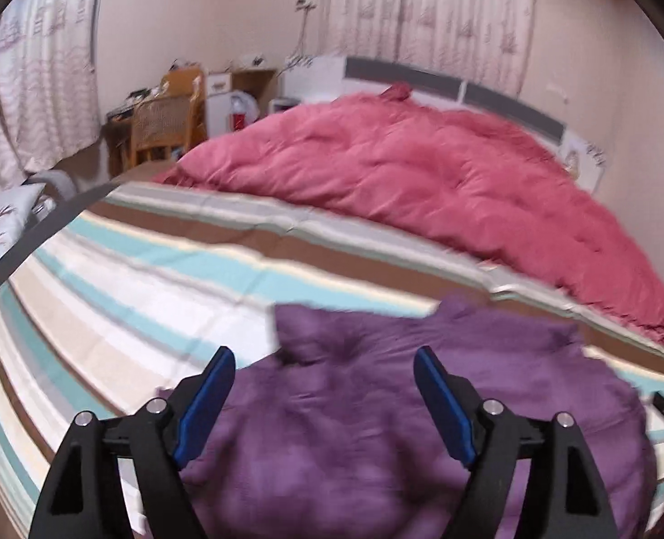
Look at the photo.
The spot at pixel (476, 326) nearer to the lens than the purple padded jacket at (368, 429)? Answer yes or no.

no

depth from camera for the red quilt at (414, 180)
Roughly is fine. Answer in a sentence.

The red quilt at (414, 180) lies at roughly 516 mm from the camera.

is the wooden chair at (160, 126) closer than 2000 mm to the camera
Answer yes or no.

yes

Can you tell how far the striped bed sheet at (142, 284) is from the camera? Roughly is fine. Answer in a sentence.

The z-distance from the camera to the striped bed sheet at (142, 284) is 253 mm.

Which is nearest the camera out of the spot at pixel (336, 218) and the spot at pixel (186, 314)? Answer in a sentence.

Checking the spot at pixel (336, 218) against the spot at pixel (186, 314), the one with less depth is the spot at pixel (186, 314).

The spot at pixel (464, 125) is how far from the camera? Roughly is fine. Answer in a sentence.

From the lens, the spot at pixel (464, 125) is about 1428 mm away.

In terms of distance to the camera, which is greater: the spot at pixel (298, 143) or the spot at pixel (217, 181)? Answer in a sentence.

Between the spot at pixel (298, 143) and the spot at pixel (217, 181), the more distant from the lens is the spot at pixel (298, 143).

